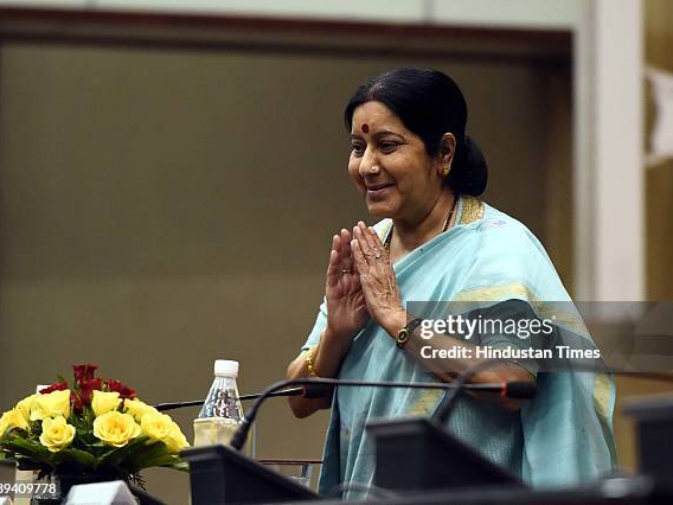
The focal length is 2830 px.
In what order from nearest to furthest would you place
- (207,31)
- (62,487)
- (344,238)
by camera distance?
(62,487)
(344,238)
(207,31)

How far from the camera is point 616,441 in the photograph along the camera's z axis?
16.7ft

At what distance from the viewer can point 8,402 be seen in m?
11.5

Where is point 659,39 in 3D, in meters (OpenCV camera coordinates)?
(1.15, -0.76, 10.04)

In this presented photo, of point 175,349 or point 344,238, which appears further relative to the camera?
point 175,349

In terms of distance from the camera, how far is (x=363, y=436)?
483 cm

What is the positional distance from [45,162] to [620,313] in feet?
23.1

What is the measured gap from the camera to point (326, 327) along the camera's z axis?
16.5 ft

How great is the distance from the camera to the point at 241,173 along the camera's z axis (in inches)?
465

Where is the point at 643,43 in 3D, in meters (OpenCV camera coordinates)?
(1.08, -0.73, 9.93)

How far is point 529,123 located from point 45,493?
26.0ft

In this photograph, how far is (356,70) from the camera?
1195 cm

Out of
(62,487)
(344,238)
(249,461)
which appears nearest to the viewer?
(249,461)

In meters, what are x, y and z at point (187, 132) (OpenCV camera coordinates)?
(-0.62, -0.50, 11.77)

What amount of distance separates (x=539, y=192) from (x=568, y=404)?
7485 mm

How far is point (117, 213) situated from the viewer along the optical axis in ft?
38.5

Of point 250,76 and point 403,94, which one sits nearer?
point 403,94

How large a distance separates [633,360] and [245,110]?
287 inches

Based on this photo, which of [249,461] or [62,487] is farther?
[62,487]

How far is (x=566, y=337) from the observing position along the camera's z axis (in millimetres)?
4578

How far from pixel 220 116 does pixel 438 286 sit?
701 centimetres

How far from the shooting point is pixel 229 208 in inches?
467

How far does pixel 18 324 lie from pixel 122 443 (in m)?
7.63
